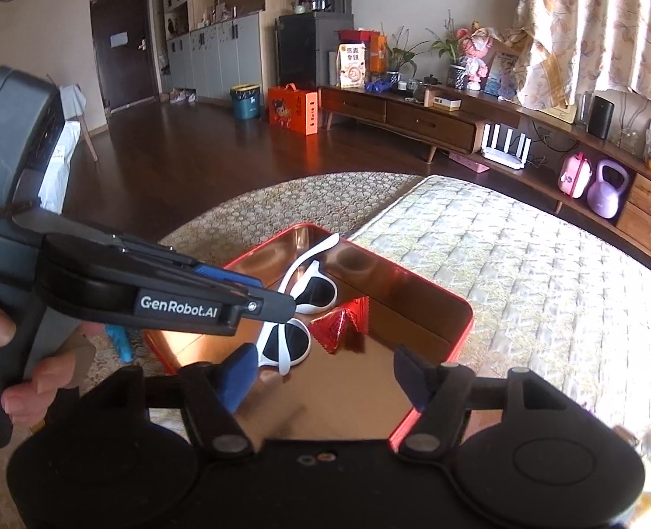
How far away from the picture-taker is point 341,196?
48.6cm

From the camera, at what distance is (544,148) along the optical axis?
54.51 inches

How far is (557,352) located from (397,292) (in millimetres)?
179

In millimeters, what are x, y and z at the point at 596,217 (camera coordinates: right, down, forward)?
(1232, -226, 1090)

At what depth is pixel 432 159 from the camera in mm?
1761

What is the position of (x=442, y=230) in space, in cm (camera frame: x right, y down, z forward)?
(15.3, -4.5, 40.6)

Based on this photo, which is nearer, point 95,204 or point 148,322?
point 148,322

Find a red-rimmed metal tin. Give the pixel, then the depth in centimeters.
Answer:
(461,308), 22.7 centimeters

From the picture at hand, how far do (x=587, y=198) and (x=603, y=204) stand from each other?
0.344 feet

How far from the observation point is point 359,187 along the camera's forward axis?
20.00 inches

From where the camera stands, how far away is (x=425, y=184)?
1.606 ft

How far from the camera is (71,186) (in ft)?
6.205

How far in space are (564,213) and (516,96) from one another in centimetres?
65.6

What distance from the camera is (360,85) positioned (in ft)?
6.376

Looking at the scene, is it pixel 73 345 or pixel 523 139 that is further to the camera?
pixel 523 139

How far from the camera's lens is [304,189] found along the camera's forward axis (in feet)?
1.648

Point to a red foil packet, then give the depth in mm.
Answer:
(339, 330), 260 mm

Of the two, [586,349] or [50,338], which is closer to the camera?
[50,338]

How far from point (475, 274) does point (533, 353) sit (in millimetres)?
116
